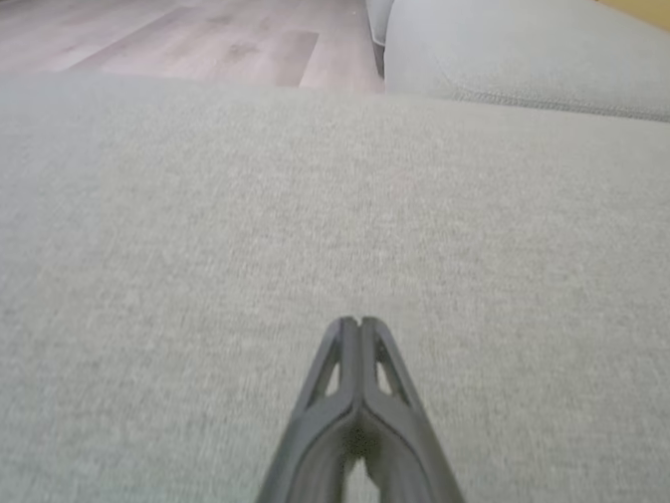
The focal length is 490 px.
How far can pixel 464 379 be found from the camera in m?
0.162

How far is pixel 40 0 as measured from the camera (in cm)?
240.0

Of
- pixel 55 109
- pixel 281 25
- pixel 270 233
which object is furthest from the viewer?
pixel 281 25

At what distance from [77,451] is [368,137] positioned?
0.237 metres

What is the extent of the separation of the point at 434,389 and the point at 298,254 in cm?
8.3

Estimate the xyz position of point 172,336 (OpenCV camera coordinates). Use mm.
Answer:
(-57, 30, 172)

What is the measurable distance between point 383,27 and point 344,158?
1.630 metres

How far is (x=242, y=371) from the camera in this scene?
161 mm

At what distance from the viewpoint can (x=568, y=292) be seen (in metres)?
0.197

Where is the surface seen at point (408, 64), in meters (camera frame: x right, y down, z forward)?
(0.133, -0.333, 0.890)

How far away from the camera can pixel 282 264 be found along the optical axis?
0.204 m

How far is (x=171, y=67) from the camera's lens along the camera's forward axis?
1683 millimetres

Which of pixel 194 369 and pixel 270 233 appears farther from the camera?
pixel 270 233

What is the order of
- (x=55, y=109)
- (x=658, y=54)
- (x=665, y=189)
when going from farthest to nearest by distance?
(x=658, y=54)
(x=55, y=109)
(x=665, y=189)

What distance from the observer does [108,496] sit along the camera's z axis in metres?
0.130

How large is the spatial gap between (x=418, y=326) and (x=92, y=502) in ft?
0.386

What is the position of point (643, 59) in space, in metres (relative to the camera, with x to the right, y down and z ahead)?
(0.434, -0.271, 0.677)

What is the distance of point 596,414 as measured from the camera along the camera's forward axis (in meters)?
0.153

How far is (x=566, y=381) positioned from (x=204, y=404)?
0.403ft

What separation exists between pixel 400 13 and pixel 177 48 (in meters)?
1.008

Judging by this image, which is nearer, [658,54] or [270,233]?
[270,233]

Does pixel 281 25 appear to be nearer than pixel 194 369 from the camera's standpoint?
No

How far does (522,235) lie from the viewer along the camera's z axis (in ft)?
0.746
